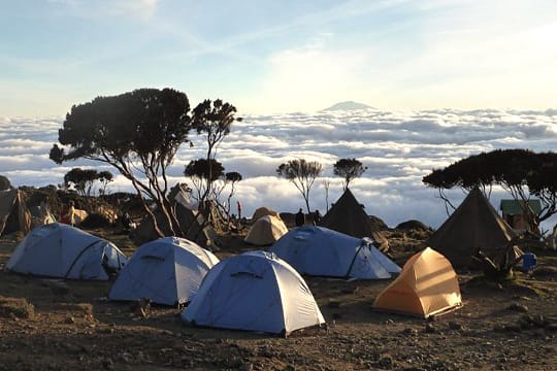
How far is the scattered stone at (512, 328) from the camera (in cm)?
1335.2
